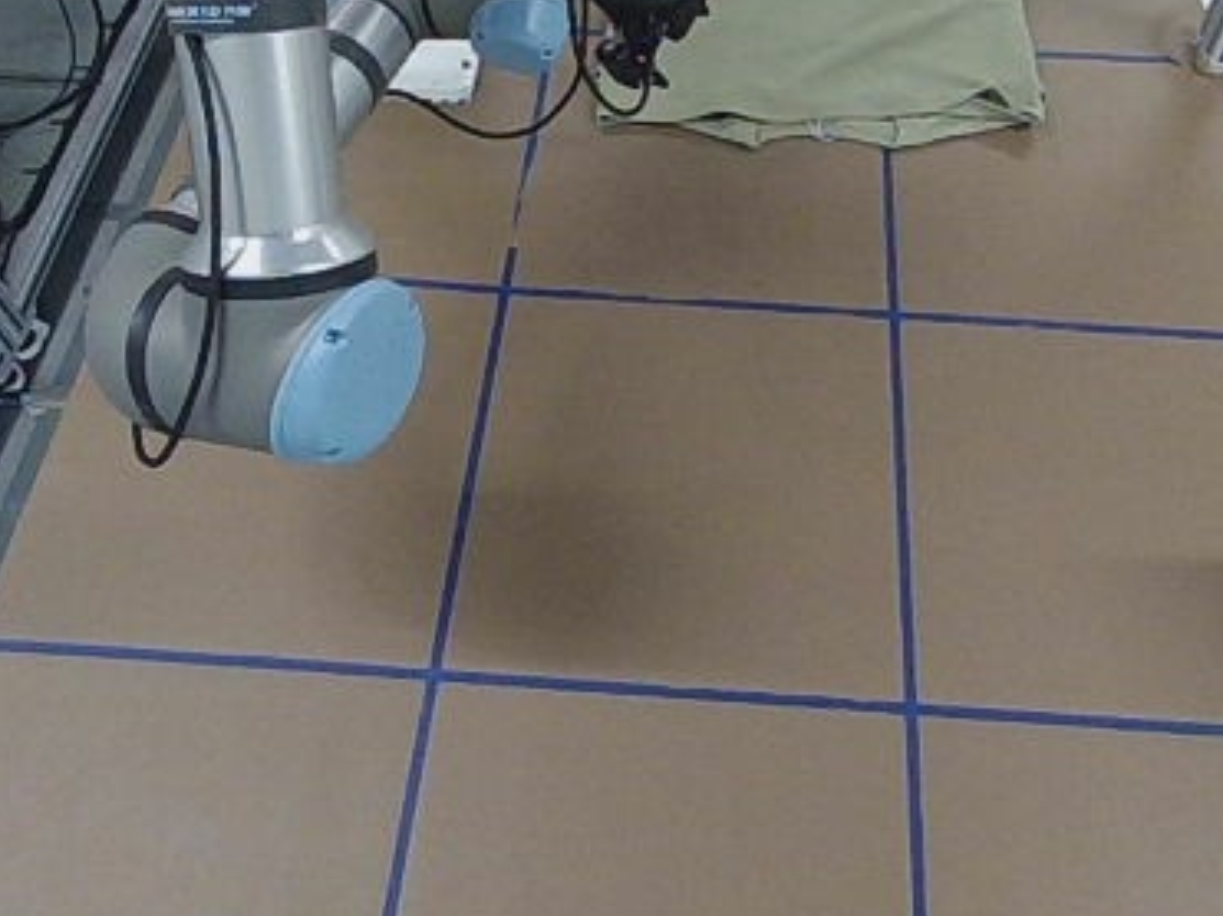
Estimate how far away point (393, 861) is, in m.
0.936
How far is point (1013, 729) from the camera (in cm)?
99.4
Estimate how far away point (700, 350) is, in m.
1.209
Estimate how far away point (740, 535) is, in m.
1.093
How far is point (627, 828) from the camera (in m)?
0.950
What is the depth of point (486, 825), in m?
0.954
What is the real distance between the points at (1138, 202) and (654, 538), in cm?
66.1
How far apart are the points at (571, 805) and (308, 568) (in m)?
0.314
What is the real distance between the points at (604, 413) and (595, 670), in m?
0.250
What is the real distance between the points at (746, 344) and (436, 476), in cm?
32.9
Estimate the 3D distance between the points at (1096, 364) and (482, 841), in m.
0.720
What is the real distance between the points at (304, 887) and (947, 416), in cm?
68.5
